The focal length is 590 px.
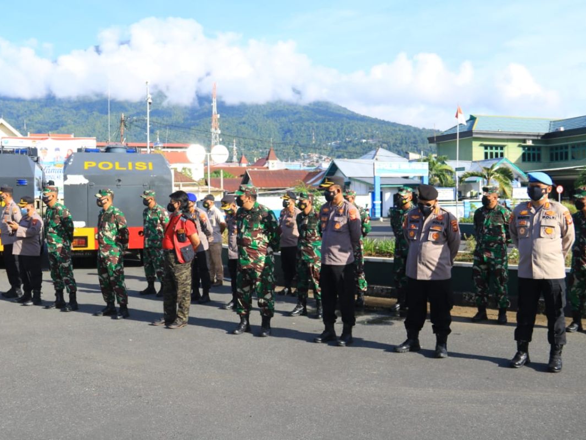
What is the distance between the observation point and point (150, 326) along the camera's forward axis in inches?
313

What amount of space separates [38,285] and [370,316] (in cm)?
530

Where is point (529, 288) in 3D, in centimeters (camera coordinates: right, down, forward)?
(237, 69, 596)

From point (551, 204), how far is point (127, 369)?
4.60m

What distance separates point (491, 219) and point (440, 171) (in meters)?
31.6

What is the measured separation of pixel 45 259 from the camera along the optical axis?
16.4 m

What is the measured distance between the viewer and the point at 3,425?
4409 mm

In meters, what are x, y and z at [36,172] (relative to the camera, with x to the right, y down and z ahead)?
(-6.74, -1.23, 15.56)

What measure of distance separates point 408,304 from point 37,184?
40.3ft

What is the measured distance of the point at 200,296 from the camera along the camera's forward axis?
10158 mm

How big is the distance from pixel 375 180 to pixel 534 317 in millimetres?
29325

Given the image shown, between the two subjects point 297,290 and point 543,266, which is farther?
point 297,290

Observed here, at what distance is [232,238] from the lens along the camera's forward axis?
9.76m

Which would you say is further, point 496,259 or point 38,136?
point 38,136

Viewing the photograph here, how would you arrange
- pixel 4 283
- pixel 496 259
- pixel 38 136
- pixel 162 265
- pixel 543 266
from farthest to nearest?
pixel 38 136 → pixel 4 283 → pixel 162 265 → pixel 496 259 → pixel 543 266

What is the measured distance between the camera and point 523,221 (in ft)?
20.0

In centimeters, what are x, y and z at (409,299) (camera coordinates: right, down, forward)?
(128, 87, 649)

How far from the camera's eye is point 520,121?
179 ft

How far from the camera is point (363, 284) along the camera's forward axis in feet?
30.0

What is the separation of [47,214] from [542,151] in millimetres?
51739

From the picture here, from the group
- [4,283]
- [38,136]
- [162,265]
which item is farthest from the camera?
[38,136]

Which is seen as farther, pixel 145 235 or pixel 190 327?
pixel 145 235

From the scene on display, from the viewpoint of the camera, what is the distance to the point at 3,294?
10.3 m
